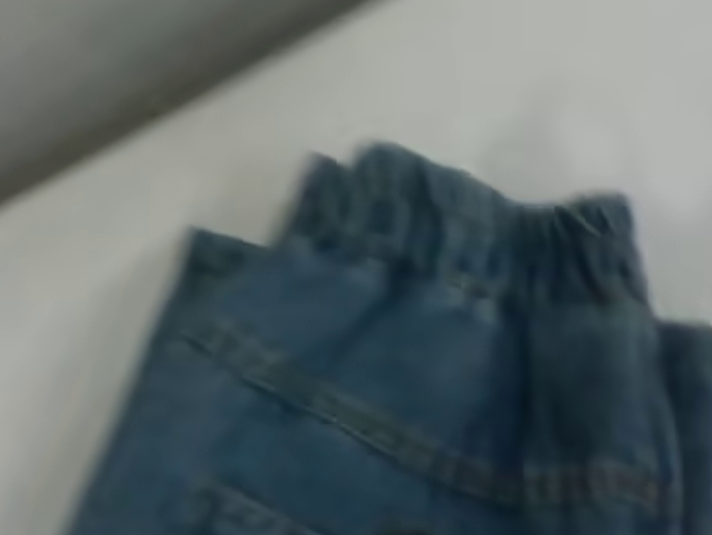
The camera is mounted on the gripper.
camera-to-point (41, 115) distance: 20.4 inches.
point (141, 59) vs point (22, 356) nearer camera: Point (22, 356).
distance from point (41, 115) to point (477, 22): 7.8 inches.
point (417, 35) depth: 21.3 inches.
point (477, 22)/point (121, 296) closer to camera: Point (121, 296).
